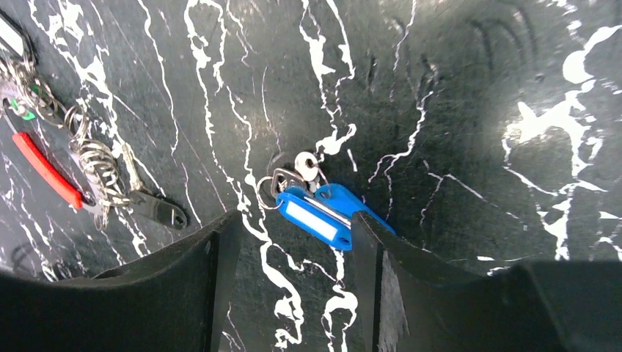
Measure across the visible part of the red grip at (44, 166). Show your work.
Real span ≈ 8.2 cm
Opposite edges: (15, 134), (81, 208)
Apparent span = √((81 - 15)² + (208 - 134)²) = 99 px
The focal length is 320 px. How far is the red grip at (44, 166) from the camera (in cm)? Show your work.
Distance = focal length · real span / apparent span = 320 · 8.2 / 99 = 26.5 cm
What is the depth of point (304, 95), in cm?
14.6
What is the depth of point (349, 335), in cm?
20.2
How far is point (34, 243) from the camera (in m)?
0.369
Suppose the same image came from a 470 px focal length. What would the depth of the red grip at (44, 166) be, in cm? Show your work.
Distance = focal length · real span / apparent span = 470 · 8.2 / 99 = 38.9 cm
